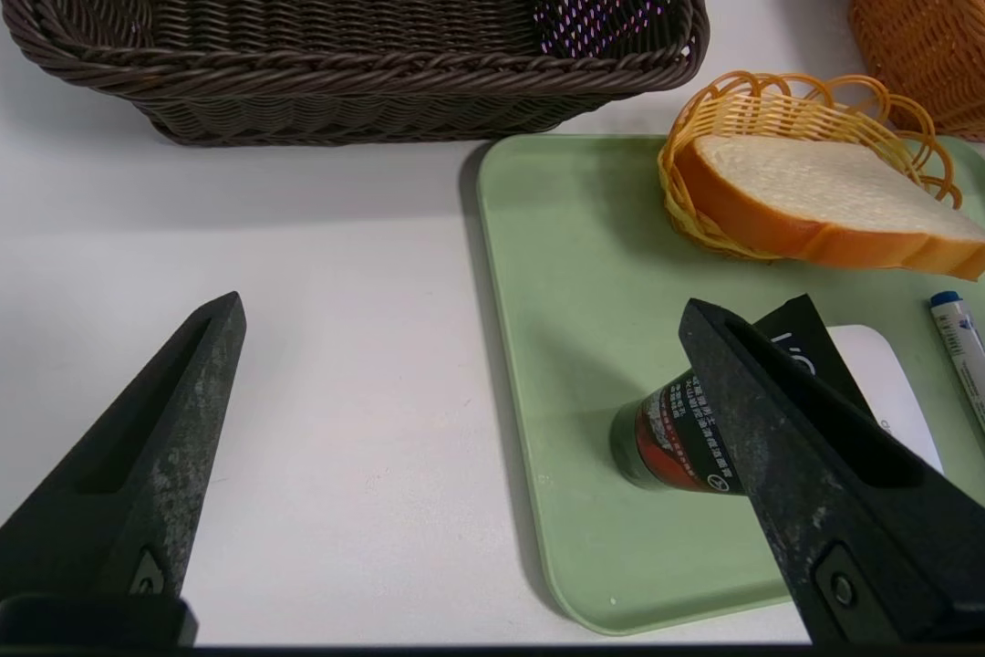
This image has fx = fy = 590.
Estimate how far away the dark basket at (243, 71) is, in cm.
24.4
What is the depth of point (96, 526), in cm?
6.9
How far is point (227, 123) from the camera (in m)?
0.284
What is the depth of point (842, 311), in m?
0.362
